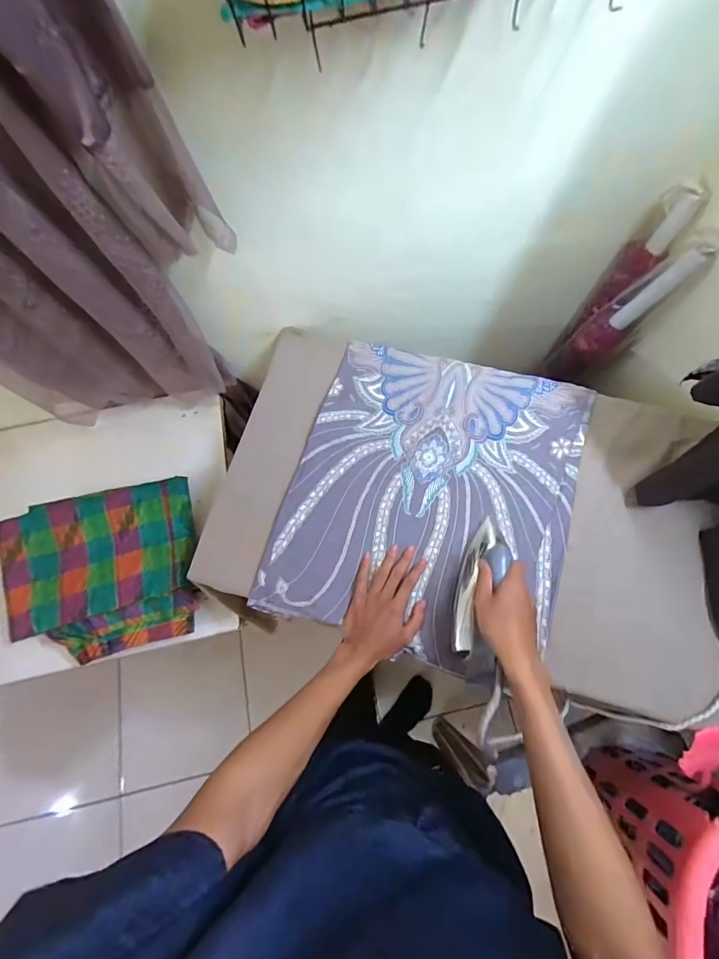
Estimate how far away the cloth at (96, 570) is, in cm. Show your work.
Edge pixels: (2, 586), (194, 549)
Actual span ≈ 33.5 cm
Span in the image = √((194 − 2)² + (586 − 549)²) = 196 px
Focal length ≈ 420 px
Distance from the camera = focal length × actual span / span in the image = 420 × 33.5 / 196 = 71.8 cm
